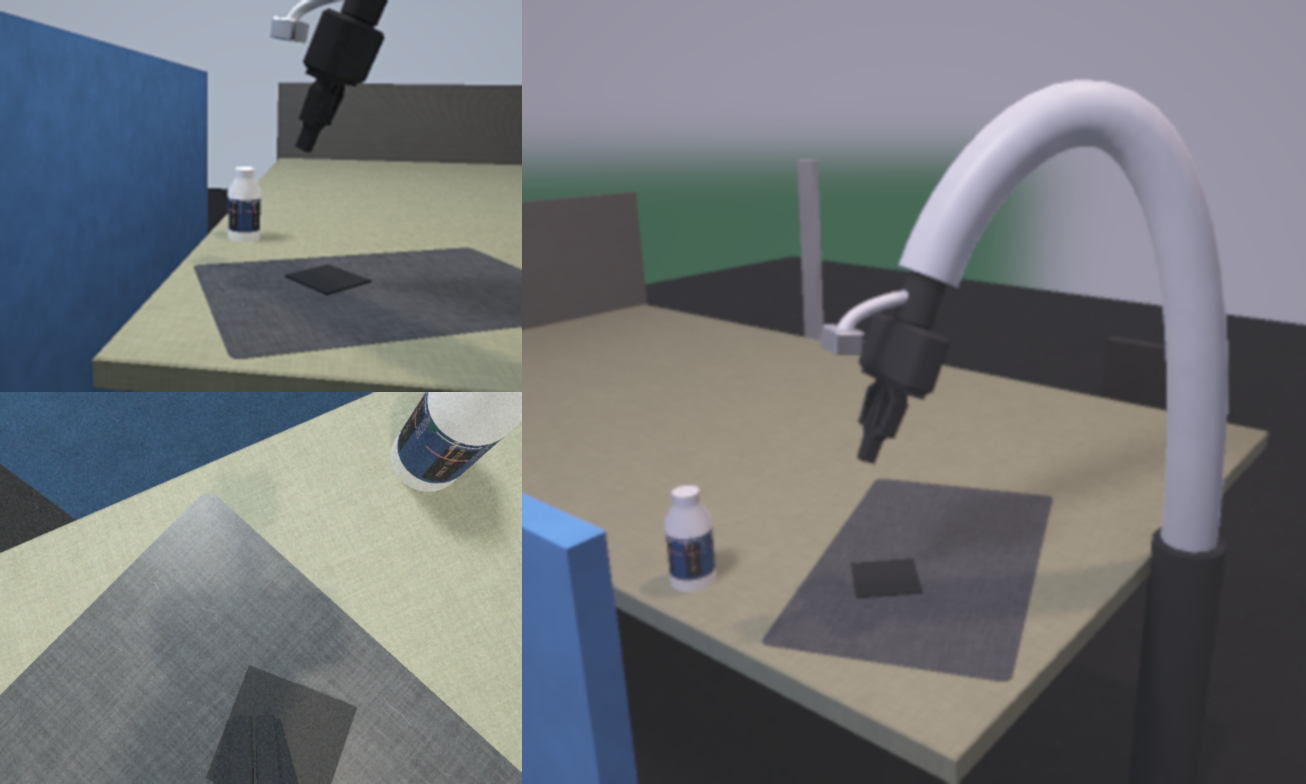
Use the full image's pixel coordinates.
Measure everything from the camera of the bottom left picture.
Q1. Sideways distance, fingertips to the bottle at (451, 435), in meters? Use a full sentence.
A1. The arm's lateral step to align the jaws with the bottle at (451, 435) is 0.114 meters to the right.

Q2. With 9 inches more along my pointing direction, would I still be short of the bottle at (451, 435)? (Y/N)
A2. N

